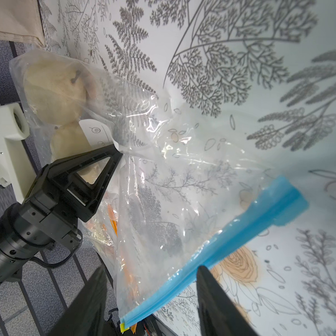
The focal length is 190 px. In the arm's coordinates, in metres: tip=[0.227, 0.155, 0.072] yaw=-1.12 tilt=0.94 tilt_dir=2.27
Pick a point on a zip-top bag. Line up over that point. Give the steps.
Zip-top bag: pixel (183, 203)
Spot straight below the gripper: (229, 212)
Gap right in the picture ~ -0.039 m
Gap up in the picture ~ -0.026 m, ignoring height (the point only appears above the landing spot because of the viewpoint)
Picture right, in the arm's axes = (cos(yaw), sin(yaw)) = (cos(-1.12), sin(-1.12)) = (0.436, -0.900)
Picture up, in the arm's axes = (-sin(yaw), cos(yaw)) = (0.900, 0.436)
Move = gap right * picture right + gap up * picture up = -0.039 * (0.436, -0.900) + (-0.026) * (0.900, 0.436) = (-0.040, 0.024) m
Goal = tip + move = (0.227, 0.155) + (-0.040, 0.024) = (0.187, 0.179) m
Distance to move = sqrt((-0.040)**2 + 0.024**2) = 0.047 m
Lined up already (within 0.02 m)? 0.047 >= 0.02, so no
